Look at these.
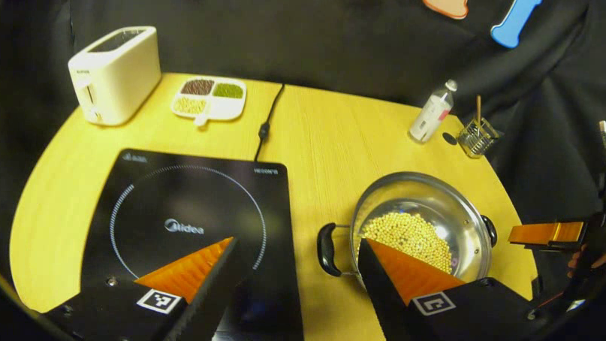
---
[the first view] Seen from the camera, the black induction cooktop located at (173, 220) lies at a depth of 0.255 metres.
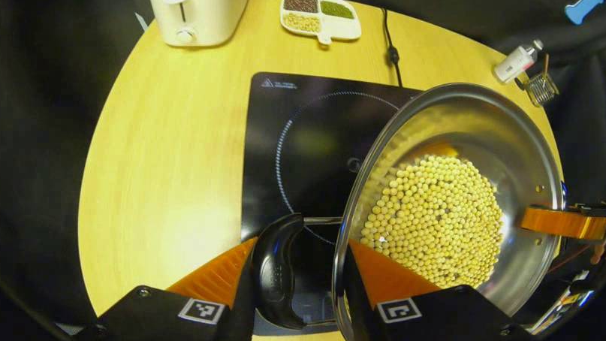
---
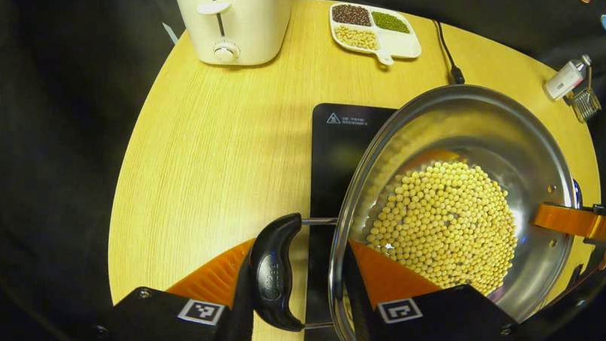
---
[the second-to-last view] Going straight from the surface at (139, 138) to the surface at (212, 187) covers 0.123 metres.
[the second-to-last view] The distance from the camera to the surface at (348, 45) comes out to 0.358 metres.
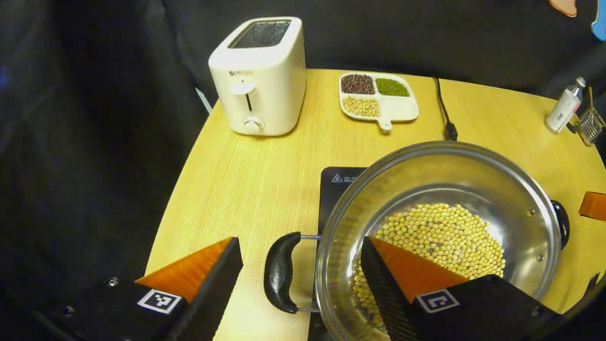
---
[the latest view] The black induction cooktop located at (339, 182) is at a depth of 0.292 metres.
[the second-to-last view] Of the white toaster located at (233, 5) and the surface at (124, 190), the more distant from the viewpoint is the surface at (124, 190).
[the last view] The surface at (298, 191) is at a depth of 0.330 metres.
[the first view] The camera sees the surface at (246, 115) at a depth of 0.477 metres.
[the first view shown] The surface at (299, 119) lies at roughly 0.504 metres from the camera.
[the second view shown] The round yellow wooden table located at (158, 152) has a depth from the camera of 0.250 metres.
